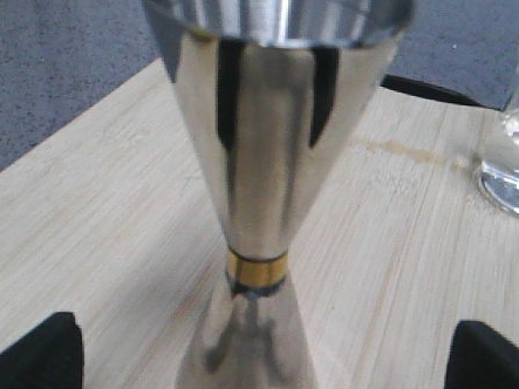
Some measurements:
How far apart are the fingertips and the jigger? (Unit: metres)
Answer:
0.061 m
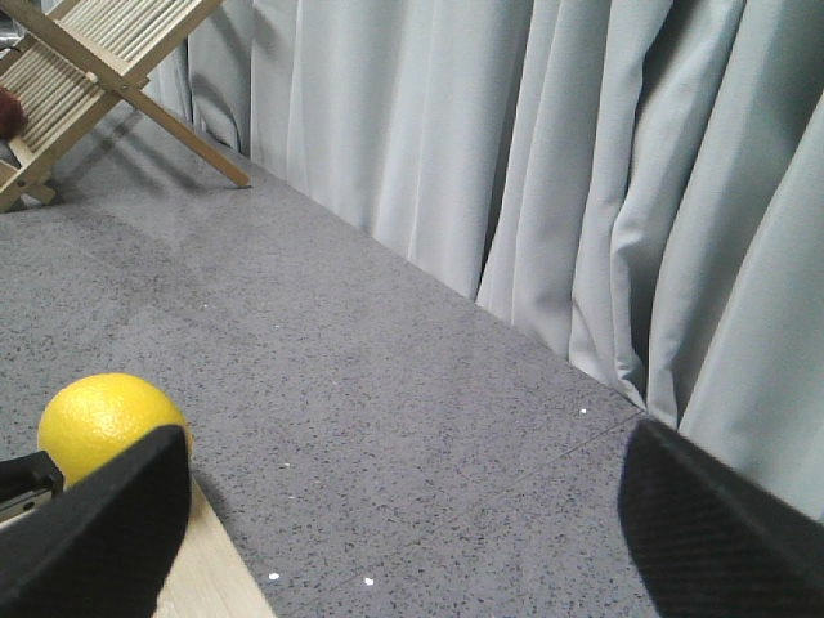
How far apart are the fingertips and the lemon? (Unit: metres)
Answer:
0.256 m
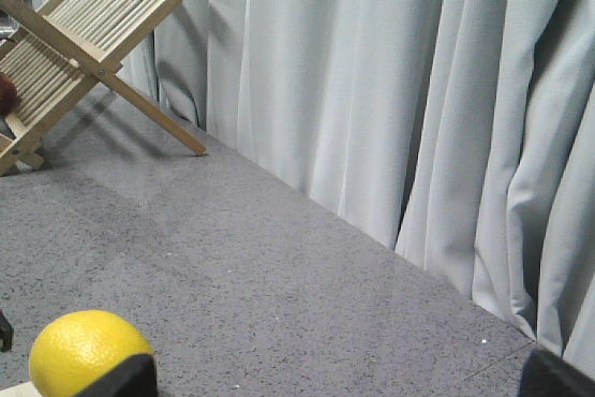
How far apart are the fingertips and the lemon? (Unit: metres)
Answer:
0.256 m
